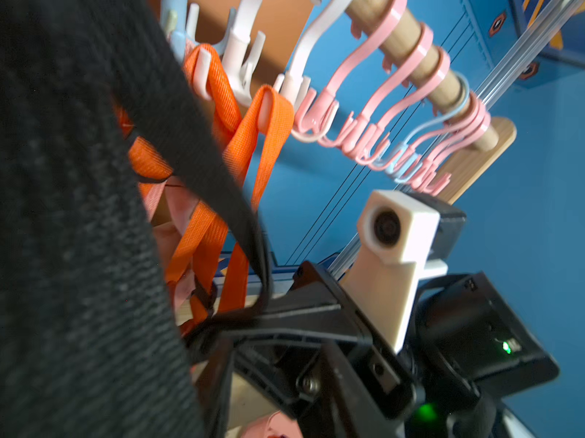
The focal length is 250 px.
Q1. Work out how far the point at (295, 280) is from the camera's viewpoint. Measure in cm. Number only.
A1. 19.0

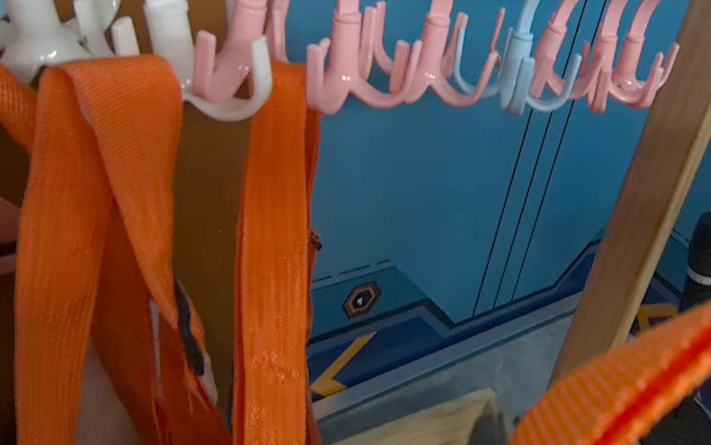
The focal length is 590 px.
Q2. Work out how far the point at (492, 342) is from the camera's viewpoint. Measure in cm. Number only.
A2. 84.0

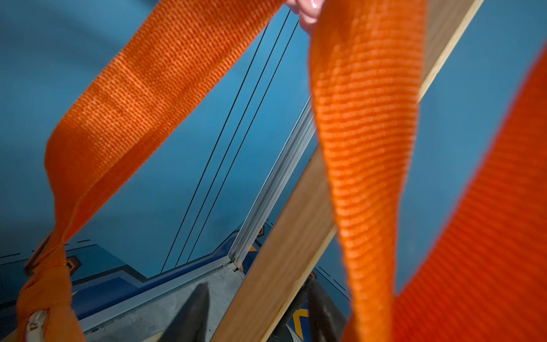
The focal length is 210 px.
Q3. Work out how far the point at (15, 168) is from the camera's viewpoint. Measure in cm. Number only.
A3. 18.5

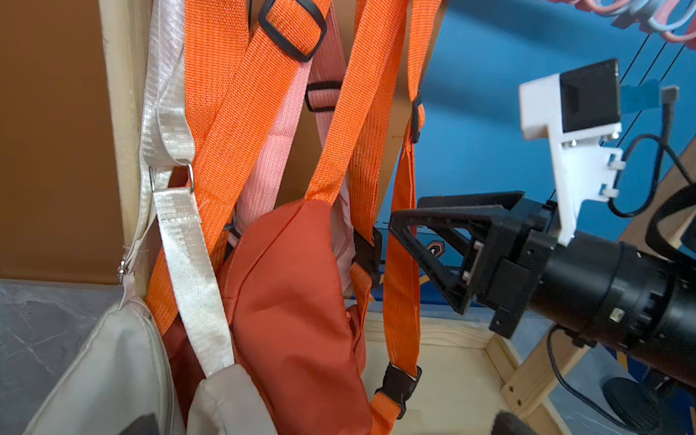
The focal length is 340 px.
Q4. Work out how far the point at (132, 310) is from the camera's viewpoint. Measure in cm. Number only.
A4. 23.7

